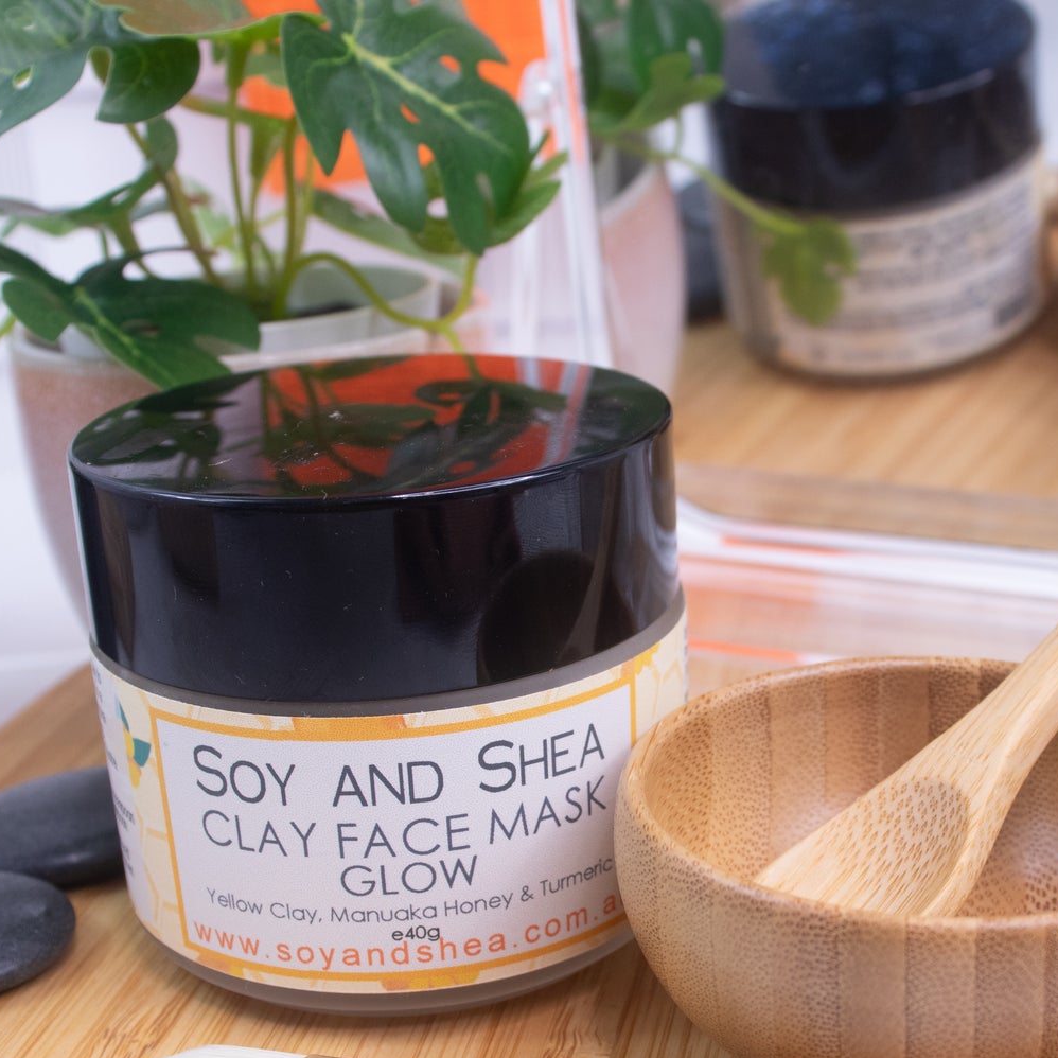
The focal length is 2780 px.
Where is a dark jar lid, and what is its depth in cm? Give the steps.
Pixel: (377, 526)
Endpoints: (84, 549), (672, 503)
Apparent size = √((672 - 84)² + (549 - 503)²) = 590 px
Actual size ≈ 6.7 cm
Depth = focal length × actual size / apparent size = 2780 × 6.7 / 590 = 31.6 cm
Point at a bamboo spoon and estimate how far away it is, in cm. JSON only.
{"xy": [1007, 725], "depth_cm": 32.8}
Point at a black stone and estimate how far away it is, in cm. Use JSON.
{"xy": [36, 830], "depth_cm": 37.9}
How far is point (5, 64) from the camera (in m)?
0.353
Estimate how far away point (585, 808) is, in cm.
33.2
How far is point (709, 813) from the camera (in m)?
0.342
